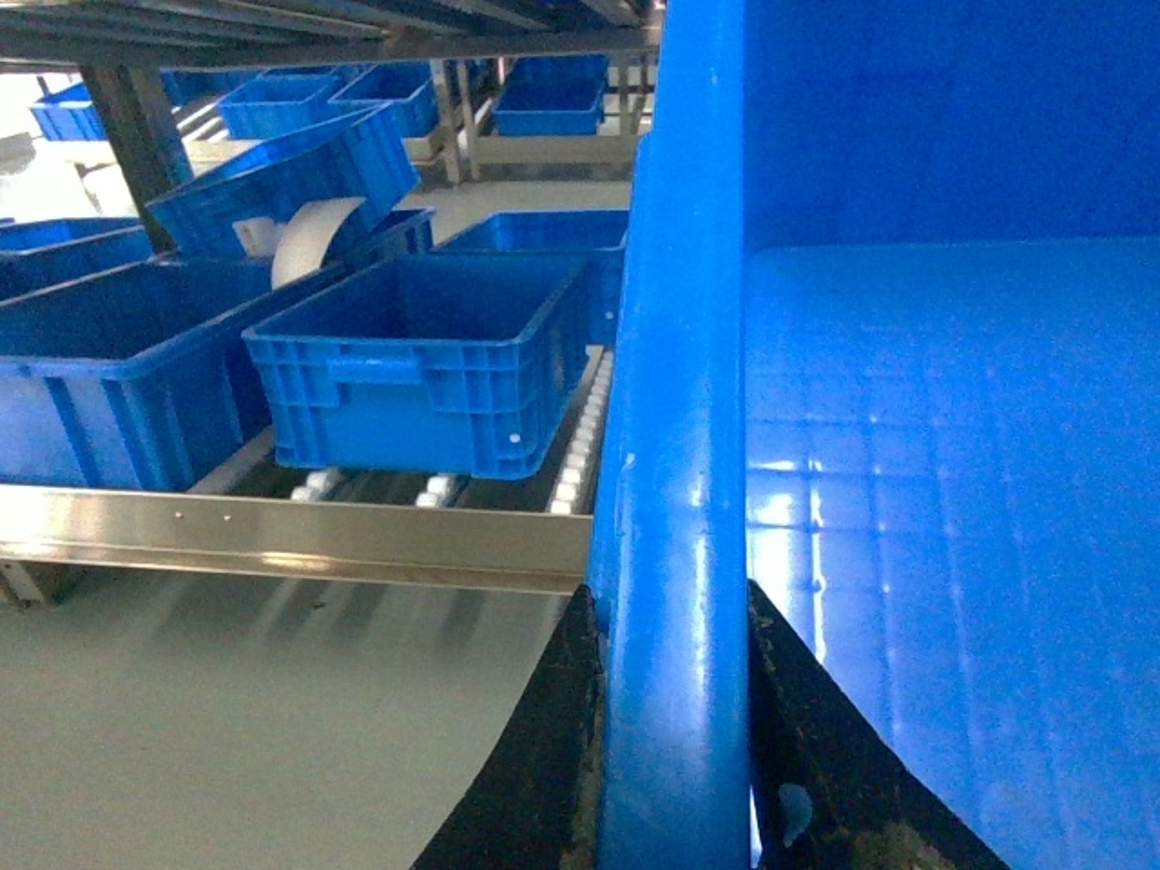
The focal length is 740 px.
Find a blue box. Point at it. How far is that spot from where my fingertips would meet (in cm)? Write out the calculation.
Where the fingertips would meet: at (661, 618), depth ≈ 10.0 cm
Blue box: at (419, 372), depth ≈ 73.0 cm
Ahead = object depth - fingertip depth = 73.0 - 10.0 = 63.0 cm
Right of the fingertips ≈ -18.6 cm
Down from the fingertips ≈ -10.2 cm
Straight-line distance = √(ahead² + right² + down²) = √(63.0² + (-18.6)² + (-10.2)²) = 66.5 cm
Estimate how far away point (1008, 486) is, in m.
0.251
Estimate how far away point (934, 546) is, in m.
0.242
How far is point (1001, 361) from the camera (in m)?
0.276
